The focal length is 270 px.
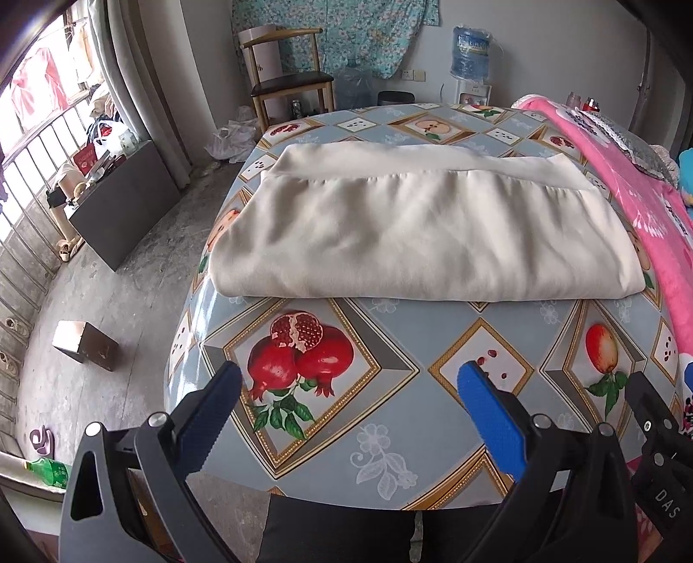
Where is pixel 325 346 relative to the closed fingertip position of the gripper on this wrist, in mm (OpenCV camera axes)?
(-16, 8, 73)

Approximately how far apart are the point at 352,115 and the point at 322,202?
35.3 centimetres

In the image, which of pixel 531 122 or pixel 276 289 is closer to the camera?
pixel 276 289

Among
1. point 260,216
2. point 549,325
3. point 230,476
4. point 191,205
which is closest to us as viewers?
point 230,476

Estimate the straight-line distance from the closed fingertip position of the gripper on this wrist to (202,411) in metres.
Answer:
0.075

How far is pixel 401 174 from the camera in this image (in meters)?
0.264

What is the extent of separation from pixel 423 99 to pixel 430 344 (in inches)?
78.88

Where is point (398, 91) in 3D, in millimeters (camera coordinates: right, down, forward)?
(344, -1338, 1387)

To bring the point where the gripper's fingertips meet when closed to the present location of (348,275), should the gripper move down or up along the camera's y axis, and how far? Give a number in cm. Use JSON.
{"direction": "up", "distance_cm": 4.7}

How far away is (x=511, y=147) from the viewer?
364 millimetres

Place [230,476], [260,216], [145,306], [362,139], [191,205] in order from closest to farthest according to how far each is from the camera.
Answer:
1. [230,476]
2. [260,216]
3. [362,139]
4. [145,306]
5. [191,205]

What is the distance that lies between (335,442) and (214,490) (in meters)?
0.661

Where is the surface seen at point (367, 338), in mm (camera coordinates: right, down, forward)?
(16, 37, 204)

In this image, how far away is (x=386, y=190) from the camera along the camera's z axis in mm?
261

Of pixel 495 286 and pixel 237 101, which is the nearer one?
pixel 495 286

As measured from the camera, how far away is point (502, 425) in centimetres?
7.0

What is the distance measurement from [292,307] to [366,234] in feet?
0.300

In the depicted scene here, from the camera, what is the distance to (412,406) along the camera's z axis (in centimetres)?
17.1

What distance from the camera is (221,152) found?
1.278 meters

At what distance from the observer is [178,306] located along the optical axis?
821mm

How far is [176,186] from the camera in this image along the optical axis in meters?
1.183

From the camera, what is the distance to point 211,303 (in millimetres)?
239

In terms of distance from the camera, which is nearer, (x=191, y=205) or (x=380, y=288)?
(x=380, y=288)

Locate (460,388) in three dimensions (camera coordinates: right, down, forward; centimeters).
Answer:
(5.2, 4.4, 10.9)

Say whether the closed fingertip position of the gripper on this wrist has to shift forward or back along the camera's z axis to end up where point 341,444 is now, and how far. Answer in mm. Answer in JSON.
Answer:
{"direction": "forward", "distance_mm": 31}

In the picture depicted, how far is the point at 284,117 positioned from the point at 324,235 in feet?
5.696

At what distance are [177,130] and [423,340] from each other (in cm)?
182.1
